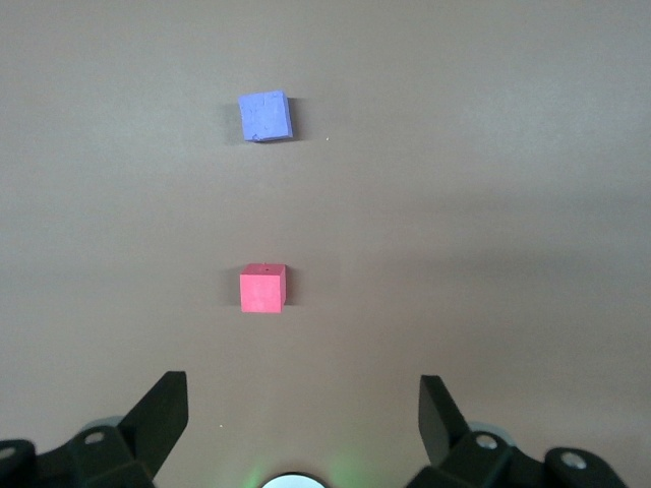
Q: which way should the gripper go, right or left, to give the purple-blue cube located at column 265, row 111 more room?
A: right
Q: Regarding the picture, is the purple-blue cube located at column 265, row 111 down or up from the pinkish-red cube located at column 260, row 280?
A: up
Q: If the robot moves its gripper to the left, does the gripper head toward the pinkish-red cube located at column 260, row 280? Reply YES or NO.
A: YES.
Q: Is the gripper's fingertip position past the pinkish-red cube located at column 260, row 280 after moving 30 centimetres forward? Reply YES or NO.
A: NO.
